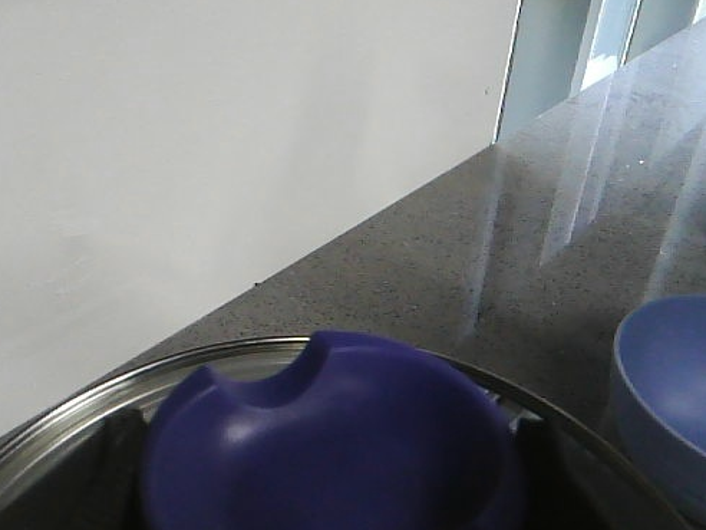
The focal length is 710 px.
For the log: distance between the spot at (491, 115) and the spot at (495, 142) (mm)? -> 38
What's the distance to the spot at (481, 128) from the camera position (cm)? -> 70.7
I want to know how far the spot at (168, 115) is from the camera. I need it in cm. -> 38.7
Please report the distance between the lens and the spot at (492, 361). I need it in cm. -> 45.9
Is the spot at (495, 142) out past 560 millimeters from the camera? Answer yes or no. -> Yes.
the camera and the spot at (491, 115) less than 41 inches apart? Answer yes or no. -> Yes.
